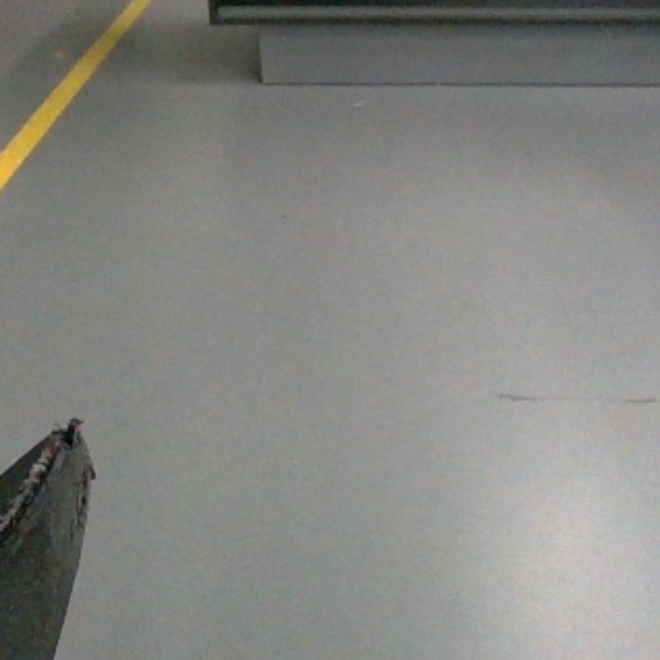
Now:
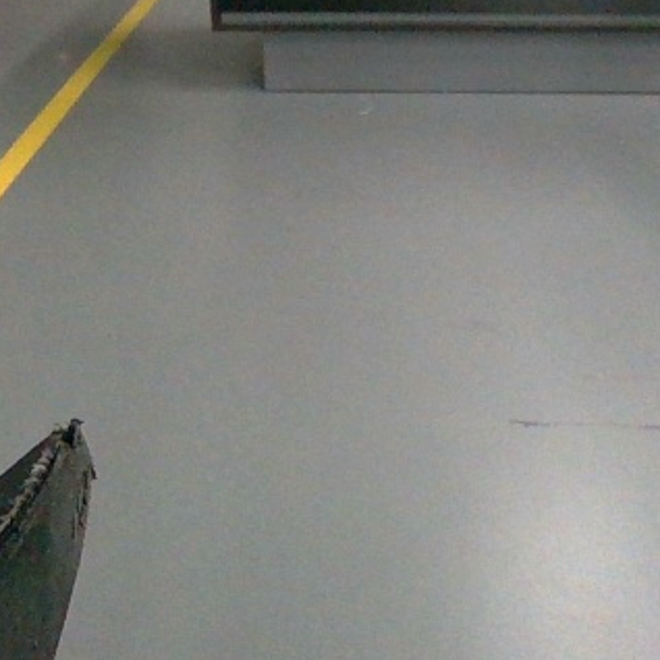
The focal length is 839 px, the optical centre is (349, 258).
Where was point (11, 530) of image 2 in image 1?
on the gripper
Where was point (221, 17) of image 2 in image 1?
[218, 12]
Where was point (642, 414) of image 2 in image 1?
[629, 396]
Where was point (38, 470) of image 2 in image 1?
on the gripper
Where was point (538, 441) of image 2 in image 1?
[527, 422]
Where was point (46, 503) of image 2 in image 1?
on the gripper
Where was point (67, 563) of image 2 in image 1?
on the gripper
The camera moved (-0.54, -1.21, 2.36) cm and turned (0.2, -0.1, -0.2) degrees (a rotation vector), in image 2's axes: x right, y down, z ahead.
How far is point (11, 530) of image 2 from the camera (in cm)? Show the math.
In image 1: it moves with the camera, so can't triangulate
Depth ≈ 8.0 cm
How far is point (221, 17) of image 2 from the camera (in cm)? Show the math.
In image 1: (218, 12)
Lens distortion: small
With the camera's turn undone = (218, 12) rotated by (-0.2, 0.1, 0.2) degrees = (220, 15)
Parallax in y = 15 - 17 = -2 px, too small to triangulate
Depth ≈ 164.0 cm
